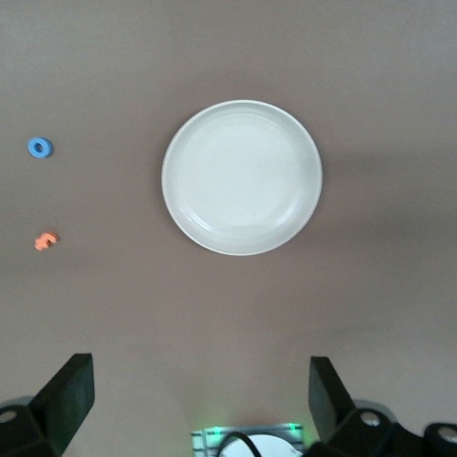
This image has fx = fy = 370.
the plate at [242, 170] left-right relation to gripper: right
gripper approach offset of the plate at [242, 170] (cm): 32.3
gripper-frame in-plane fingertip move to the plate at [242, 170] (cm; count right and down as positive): 3.1, -9.9
